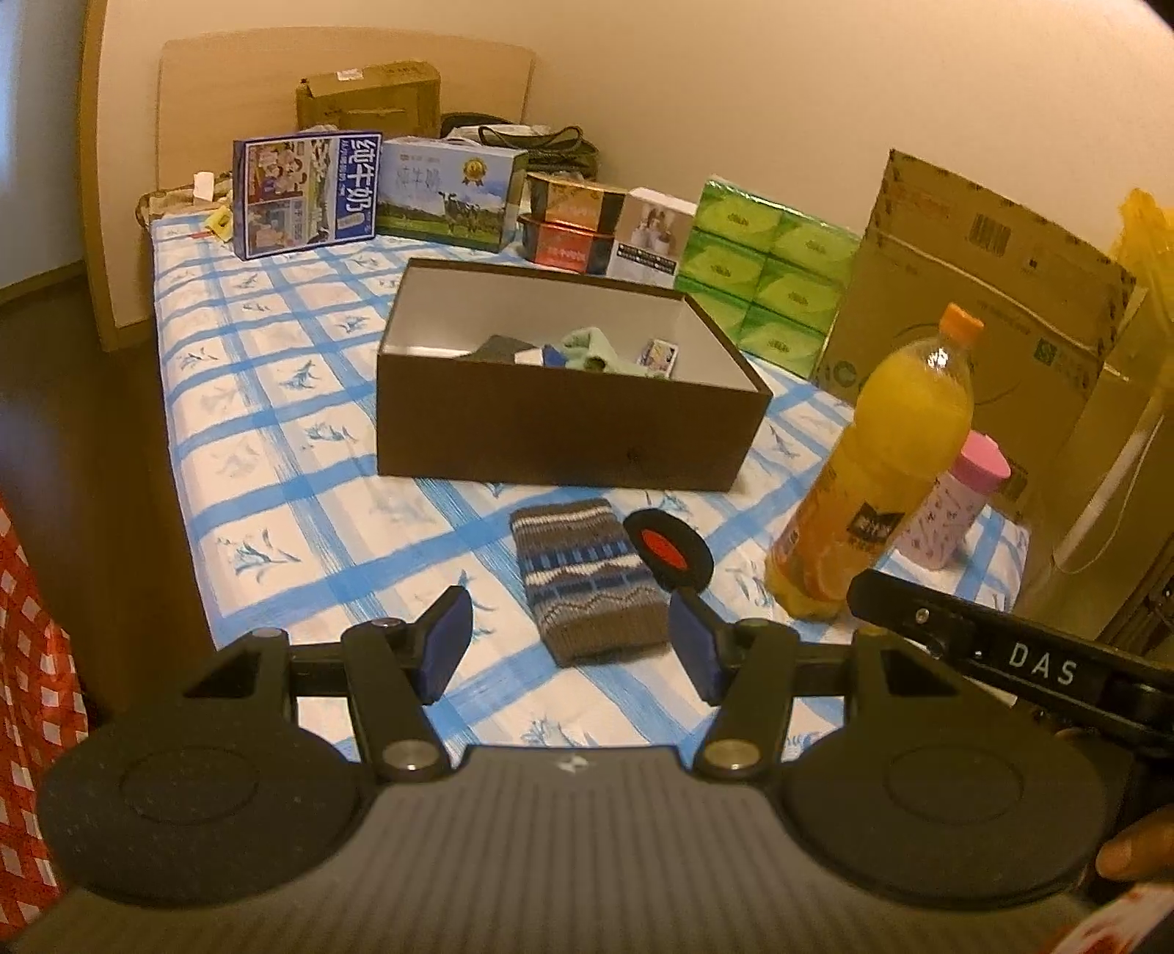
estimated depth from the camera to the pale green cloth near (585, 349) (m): 0.592
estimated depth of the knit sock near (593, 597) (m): 0.371
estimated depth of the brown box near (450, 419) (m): 0.430
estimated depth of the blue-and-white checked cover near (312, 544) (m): 0.378
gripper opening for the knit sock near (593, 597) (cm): 9.1
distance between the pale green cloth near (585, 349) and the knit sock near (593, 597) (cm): 31.1
